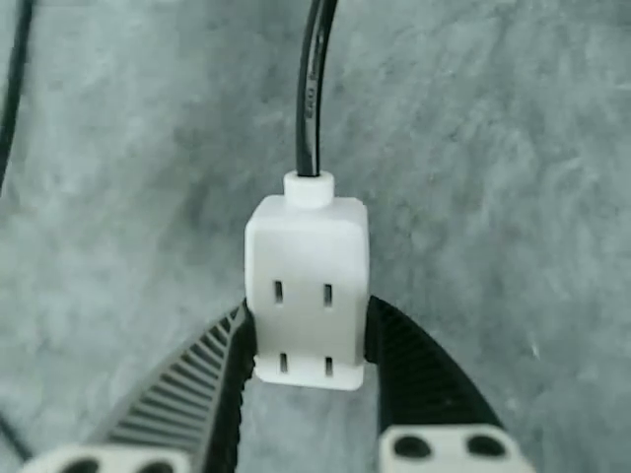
Quick one: depth of the white outlet socket at (307, 286)? No need to be exact. Tell me briefly. Answer: Around 11 cm.
How far back from the lens is the spot at (589, 146)? No need to be exact. Tell me briefly. Answer: It's roughly 13 cm from the lens.
Tell me the distance from the viewpoint to the spot at (52, 96). No need to be exact. Tell me briefly. Answer: Maybe 16 cm.
